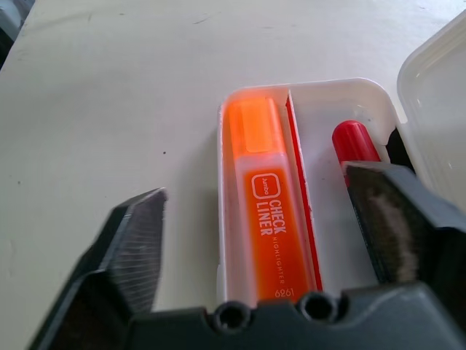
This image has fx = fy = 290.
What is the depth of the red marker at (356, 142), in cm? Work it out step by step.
True size ≈ 1.7 cm
Opposite edges: (335, 150), (370, 138)
Size in pixels = √((370 - 335)² + (150 - 138)²) = 37 px
Depth = focal length · true size / size in pixels = 290 · 1.7 / 37 = 13.3 cm
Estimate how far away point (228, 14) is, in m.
0.208
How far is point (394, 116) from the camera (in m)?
0.143
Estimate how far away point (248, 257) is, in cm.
11.4
